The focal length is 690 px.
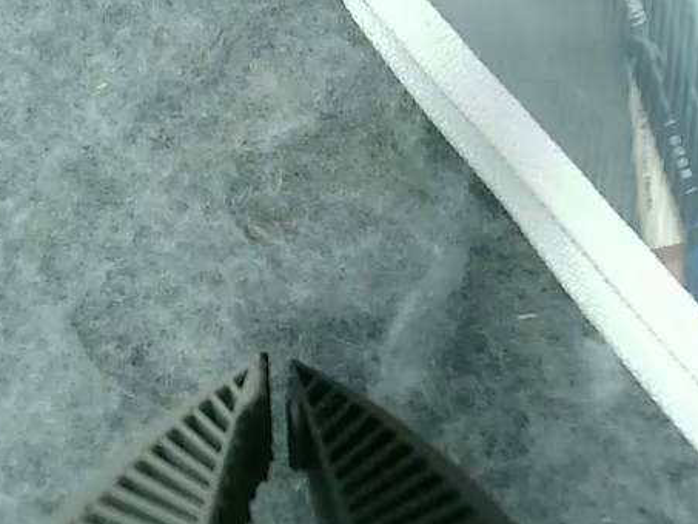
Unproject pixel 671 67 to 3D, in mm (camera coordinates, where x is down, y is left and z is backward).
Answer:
(-43, -71, -157)

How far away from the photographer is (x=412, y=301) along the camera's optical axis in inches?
5.76

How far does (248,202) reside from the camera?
154mm

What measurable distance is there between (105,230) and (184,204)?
18mm

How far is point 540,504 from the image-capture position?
0.443 ft

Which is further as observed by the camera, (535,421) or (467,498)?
(535,421)

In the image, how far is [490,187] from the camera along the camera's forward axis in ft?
0.49

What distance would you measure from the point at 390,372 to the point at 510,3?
0.292 feet

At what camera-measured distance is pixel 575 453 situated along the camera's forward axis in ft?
0.45

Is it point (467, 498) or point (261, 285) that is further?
point (261, 285)

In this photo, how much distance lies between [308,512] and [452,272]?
58 mm

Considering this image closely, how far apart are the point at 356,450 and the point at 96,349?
70mm

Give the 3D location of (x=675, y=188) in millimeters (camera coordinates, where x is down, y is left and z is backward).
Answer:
(-16, -70, -151)

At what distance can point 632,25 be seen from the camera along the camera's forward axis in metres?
0.16

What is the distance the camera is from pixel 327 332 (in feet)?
0.48

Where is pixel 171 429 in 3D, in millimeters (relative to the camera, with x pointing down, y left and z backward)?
(26, 27, -106)

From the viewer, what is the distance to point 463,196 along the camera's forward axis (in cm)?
15.2

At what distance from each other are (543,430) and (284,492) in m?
0.05

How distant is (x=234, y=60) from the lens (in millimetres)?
162

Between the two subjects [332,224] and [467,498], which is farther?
[332,224]

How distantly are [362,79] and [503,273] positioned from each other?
5.4cm
